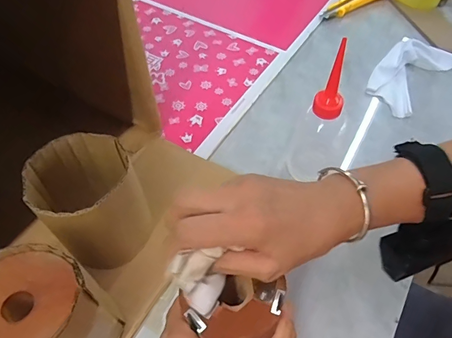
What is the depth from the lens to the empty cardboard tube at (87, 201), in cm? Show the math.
Edges: (46, 144), (139, 251)
Physical span parallel to the image plane ~ 13.4 cm
Span in pixels = sqrt((139 - 46)**2 + (251 - 144)**2) = 142 px
Focal length ~ 380 px
Distance from the camera = focal length * physical span / span in pixels = 380 * 13.4 / 142 = 35.9 cm
